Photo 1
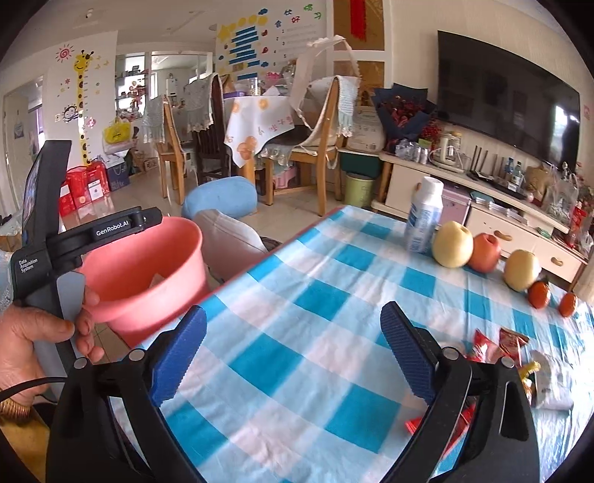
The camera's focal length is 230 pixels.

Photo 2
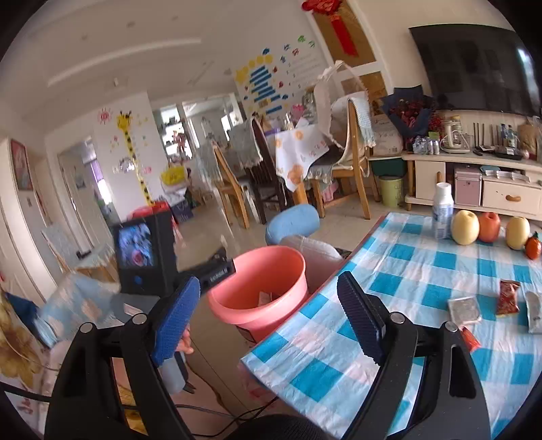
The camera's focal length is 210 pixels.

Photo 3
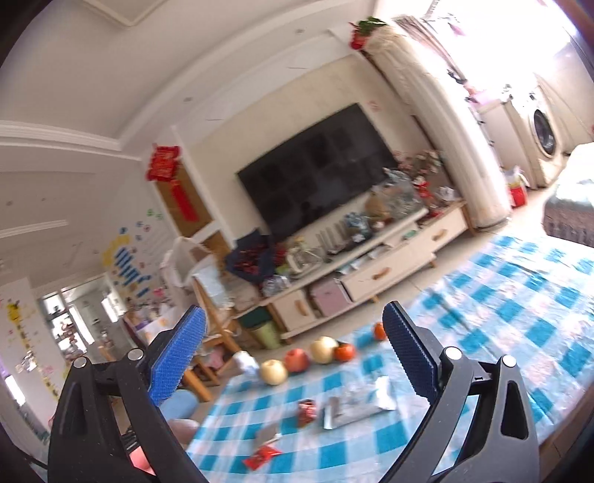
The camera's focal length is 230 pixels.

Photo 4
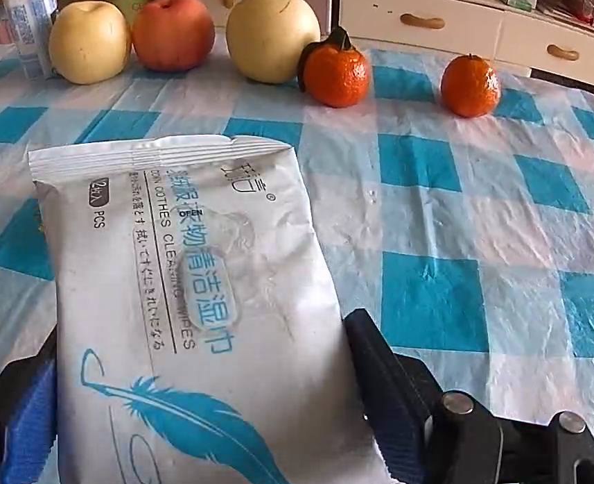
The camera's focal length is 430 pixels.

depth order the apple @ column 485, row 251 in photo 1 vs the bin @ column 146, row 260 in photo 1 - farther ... The bin.
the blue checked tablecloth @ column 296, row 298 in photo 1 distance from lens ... 0.286 m.
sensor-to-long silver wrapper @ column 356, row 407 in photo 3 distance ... 0.345 m.
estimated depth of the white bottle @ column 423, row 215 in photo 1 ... 0.343 m.
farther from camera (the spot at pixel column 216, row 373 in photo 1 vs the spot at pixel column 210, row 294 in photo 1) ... The spot at pixel column 210, row 294 in photo 1.
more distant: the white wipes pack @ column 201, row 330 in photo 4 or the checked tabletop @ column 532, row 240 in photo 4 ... The checked tabletop.
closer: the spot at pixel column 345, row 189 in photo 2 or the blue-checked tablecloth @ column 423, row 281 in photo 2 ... The blue-checked tablecloth @ column 423, row 281 in photo 2.
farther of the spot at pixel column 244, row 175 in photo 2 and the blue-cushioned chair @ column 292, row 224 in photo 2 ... The spot at pixel column 244, row 175 in photo 2.
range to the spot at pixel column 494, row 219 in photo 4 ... 0.248 m.
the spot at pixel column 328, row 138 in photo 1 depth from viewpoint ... 1.288 m.
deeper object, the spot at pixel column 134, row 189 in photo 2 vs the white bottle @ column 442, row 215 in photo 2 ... The spot at pixel column 134, row 189 in photo 2.
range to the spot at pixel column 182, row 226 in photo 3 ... 2.030 m.
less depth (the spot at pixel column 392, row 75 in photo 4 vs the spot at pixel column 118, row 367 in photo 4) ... The spot at pixel column 118, row 367 in photo 4.
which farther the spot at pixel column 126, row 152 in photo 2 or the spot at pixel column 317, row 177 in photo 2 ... The spot at pixel column 126, row 152 in photo 2.
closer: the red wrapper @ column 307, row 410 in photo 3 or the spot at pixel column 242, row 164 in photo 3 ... The red wrapper @ column 307, row 410 in photo 3.
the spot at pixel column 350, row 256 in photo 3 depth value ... 1.574 m.
